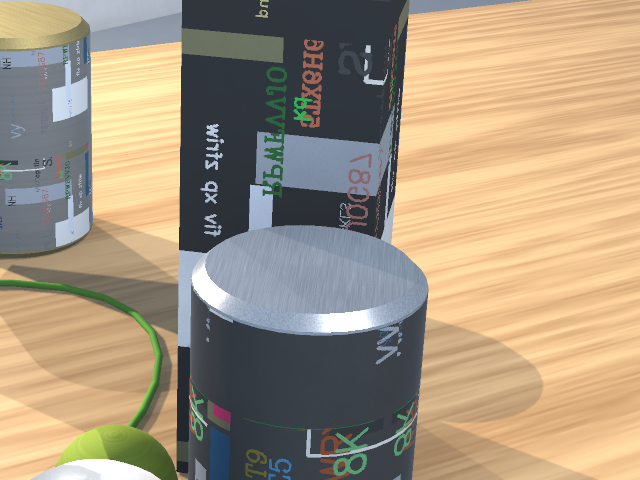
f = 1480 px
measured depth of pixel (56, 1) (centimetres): 394.7
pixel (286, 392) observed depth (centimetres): 43.9
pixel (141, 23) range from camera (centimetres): 418.0
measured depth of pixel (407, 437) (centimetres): 46.8
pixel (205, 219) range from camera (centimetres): 50.9
